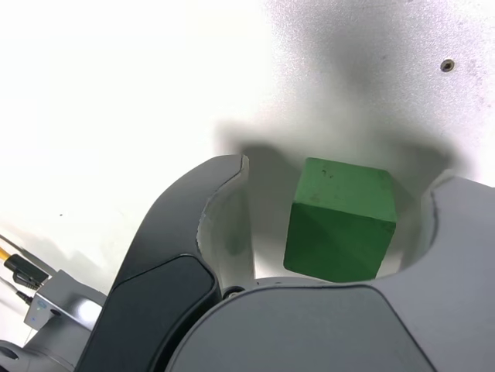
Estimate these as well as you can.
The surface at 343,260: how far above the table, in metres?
0.041 meters
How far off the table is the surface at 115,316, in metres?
0.110 meters
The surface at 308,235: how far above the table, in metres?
0.041 meters
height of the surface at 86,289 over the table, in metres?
0.000 meters
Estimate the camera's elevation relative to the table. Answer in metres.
0.138 meters
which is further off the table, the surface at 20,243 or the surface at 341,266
The surface at 341,266
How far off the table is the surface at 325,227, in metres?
0.040 meters
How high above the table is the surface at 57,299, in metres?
0.023 meters
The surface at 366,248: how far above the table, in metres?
0.040 meters
